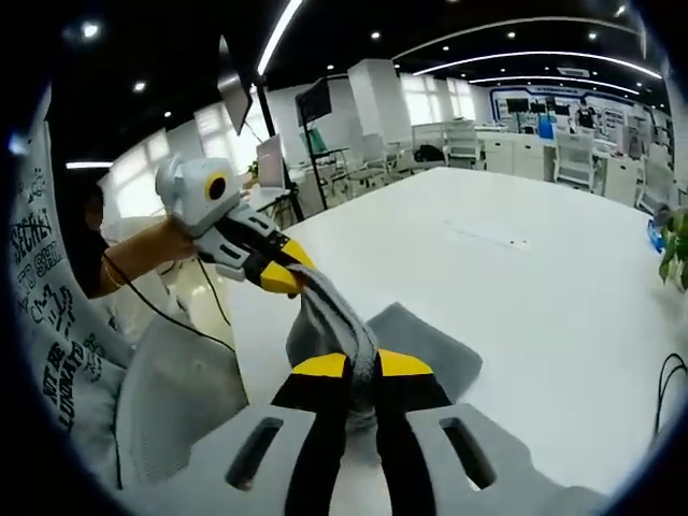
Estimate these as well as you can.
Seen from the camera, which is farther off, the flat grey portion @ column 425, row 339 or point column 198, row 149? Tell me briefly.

Point column 198, row 149 is further away.

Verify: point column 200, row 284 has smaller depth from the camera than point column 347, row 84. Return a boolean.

true

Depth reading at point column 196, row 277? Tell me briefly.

Somewhere near 2.53 m.

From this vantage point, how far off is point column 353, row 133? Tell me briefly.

About 4.78 m.

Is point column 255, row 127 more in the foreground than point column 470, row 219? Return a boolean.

false

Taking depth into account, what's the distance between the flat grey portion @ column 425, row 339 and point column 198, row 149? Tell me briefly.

Somewhere around 5.12 m.

